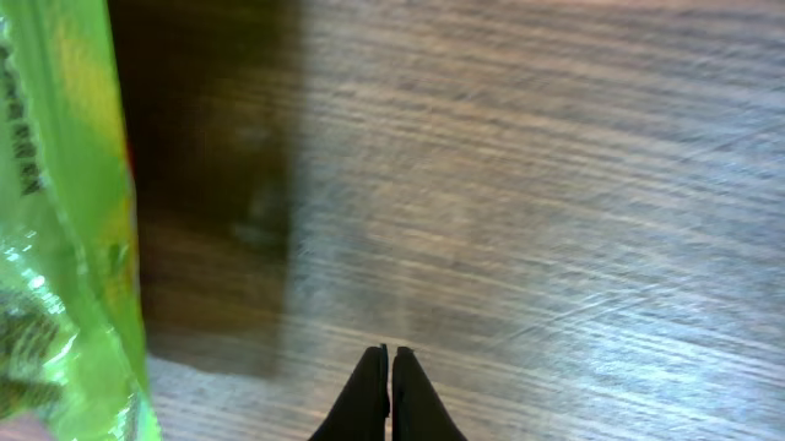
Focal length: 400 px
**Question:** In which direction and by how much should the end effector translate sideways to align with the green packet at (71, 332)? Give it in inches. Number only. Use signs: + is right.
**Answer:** -2.7

